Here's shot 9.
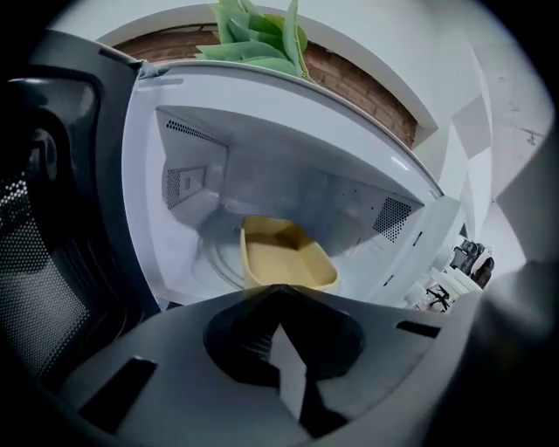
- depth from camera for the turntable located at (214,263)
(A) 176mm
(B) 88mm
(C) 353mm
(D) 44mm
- (A)
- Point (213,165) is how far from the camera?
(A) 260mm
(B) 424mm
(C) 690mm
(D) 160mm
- (A)
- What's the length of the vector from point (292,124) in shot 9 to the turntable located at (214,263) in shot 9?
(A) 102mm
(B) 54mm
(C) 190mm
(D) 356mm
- (C)
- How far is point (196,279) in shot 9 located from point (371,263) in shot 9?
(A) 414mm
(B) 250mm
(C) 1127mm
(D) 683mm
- (B)
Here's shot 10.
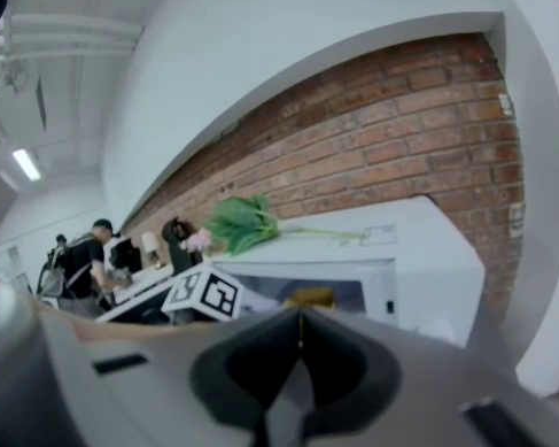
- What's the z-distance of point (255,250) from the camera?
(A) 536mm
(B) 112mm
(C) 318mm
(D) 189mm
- (C)
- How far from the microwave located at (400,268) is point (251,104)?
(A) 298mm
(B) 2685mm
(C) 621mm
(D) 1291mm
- (C)
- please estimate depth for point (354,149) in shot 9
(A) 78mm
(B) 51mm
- (A)
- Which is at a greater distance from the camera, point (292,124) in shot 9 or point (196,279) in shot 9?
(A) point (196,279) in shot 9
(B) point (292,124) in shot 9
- (A)
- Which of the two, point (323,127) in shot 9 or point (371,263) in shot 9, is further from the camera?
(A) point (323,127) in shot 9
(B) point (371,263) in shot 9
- (B)
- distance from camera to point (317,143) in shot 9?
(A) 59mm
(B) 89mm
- (B)
